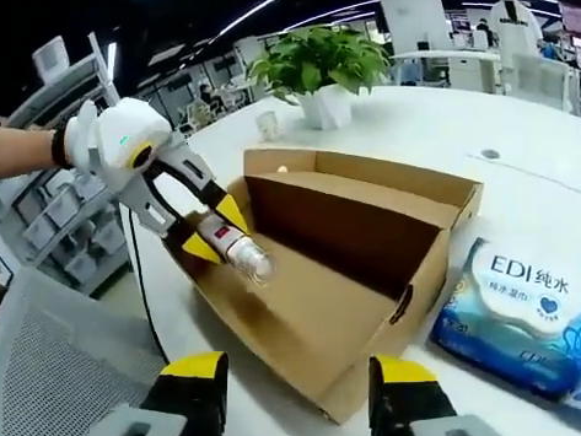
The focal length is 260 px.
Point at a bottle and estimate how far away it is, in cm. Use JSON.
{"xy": [238, 249], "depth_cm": 22.2}
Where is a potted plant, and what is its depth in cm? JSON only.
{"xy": [319, 65], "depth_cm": 54.9}
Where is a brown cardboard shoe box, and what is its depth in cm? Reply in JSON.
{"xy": [353, 229], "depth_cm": 25.6}
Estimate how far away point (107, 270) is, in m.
1.84
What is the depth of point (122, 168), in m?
0.16
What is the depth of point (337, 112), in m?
0.67
